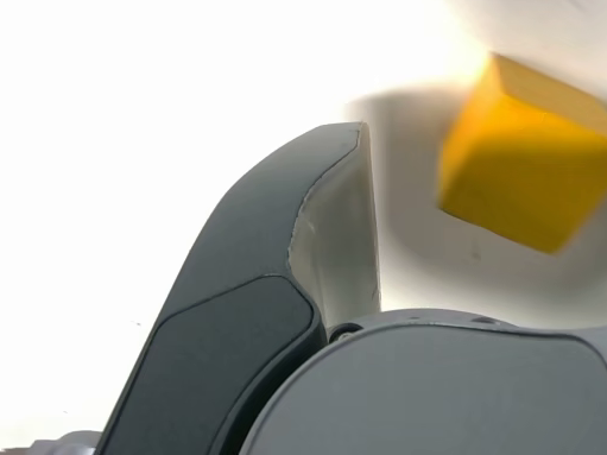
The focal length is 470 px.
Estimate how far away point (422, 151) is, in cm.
17.6
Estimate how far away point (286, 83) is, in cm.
17.2
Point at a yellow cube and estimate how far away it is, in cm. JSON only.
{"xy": [535, 152], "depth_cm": 12.6}
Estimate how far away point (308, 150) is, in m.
0.105
